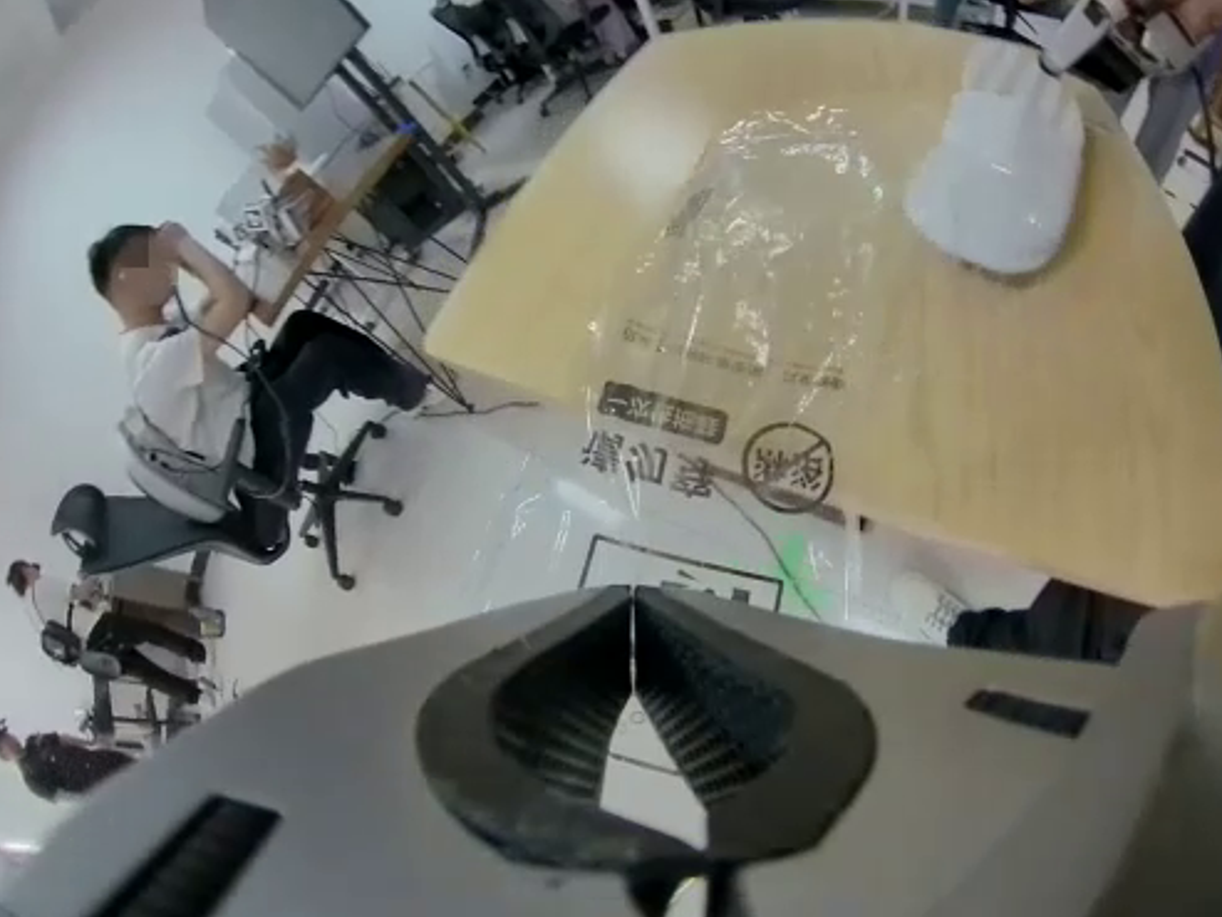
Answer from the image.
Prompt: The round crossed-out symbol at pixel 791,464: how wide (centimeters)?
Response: 4.7 centimeters

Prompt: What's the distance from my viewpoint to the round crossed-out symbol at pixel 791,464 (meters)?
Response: 0.178 meters

